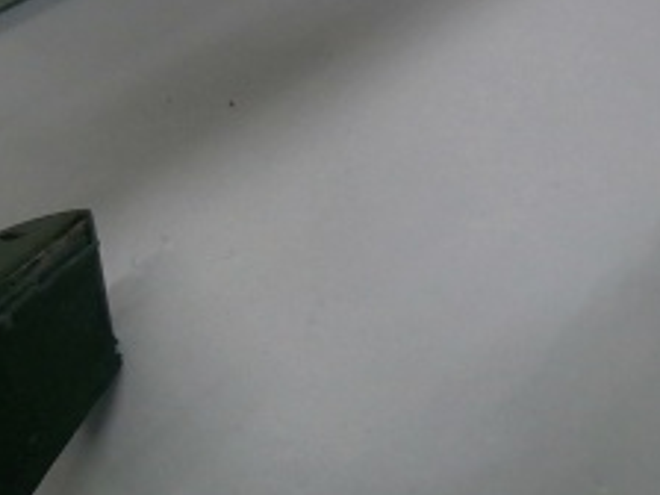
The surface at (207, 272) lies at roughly 10.3 centimetres from the camera.
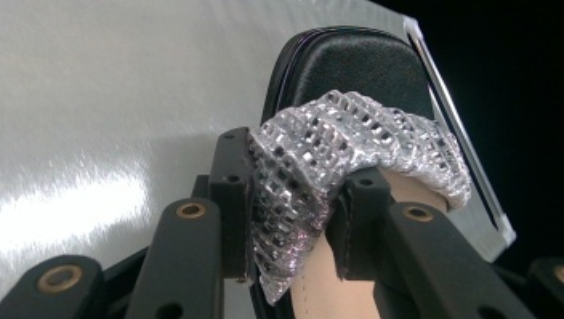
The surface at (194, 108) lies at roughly 16.3 centimetres from the camera.
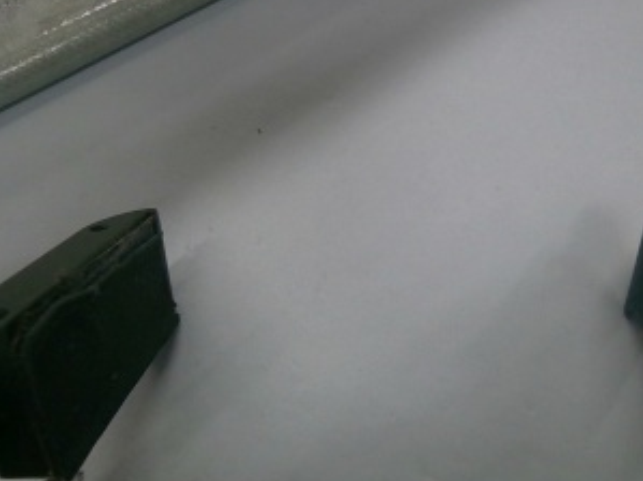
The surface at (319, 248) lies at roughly 10.3 centimetres from the camera.
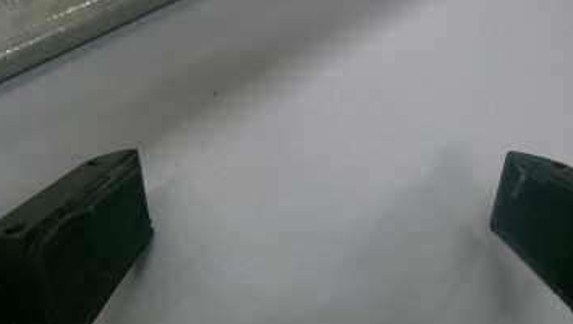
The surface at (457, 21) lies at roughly 13.6 centimetres from the camera.
